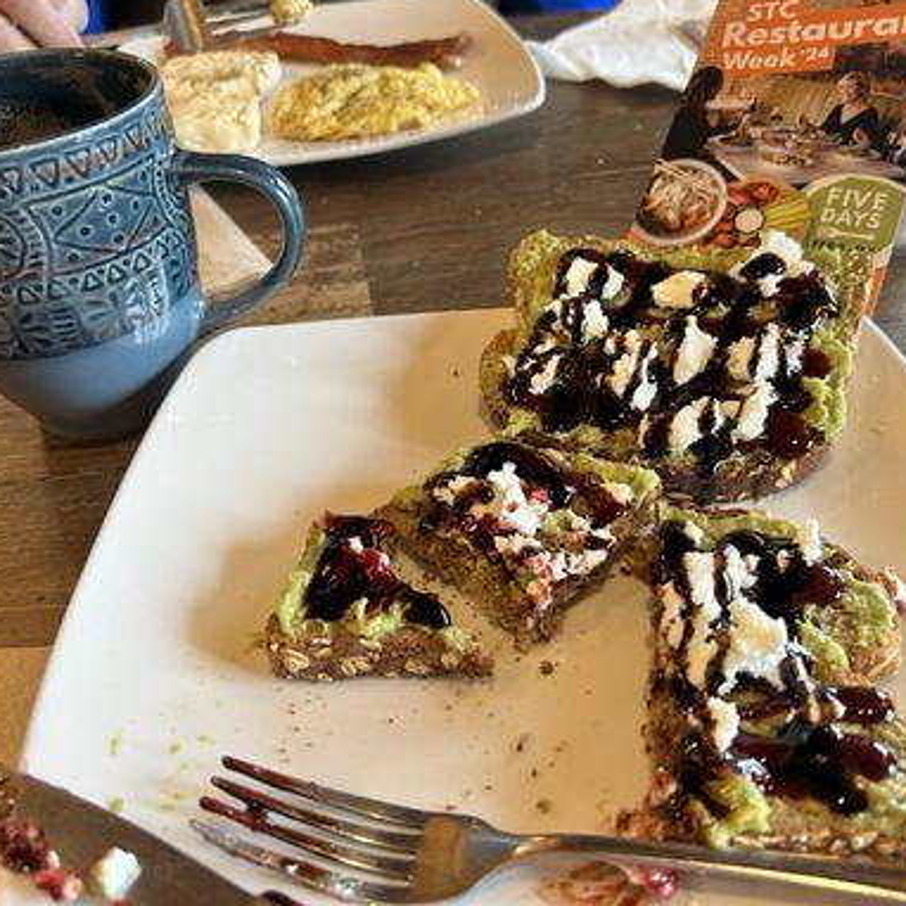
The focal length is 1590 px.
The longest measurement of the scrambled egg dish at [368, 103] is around 10.3 cm.
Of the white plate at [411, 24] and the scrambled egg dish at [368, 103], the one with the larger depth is the white plate.
